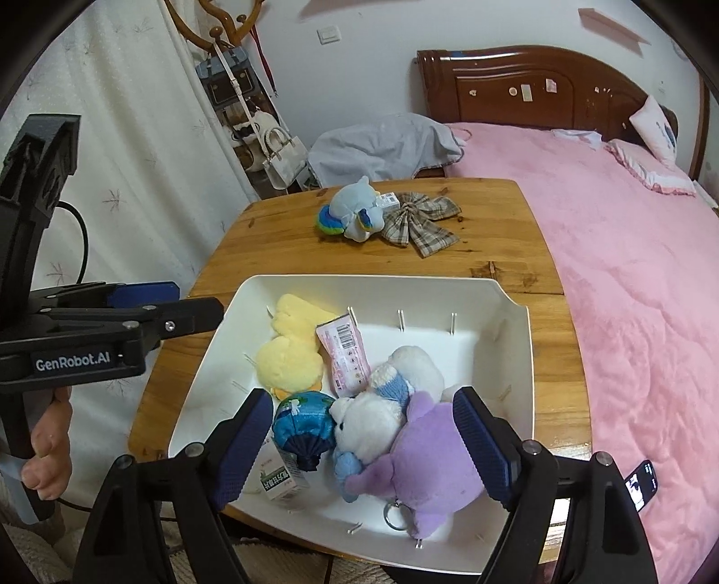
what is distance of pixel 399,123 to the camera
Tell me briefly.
Roughly 31.6 inches.

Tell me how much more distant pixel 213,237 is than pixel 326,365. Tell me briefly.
Close to 12.9 inches.

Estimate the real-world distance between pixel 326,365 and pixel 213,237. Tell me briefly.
Roughly 21.5 inches.

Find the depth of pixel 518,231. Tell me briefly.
Around 15.1 inches.

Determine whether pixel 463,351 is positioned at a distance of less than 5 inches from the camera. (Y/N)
N.

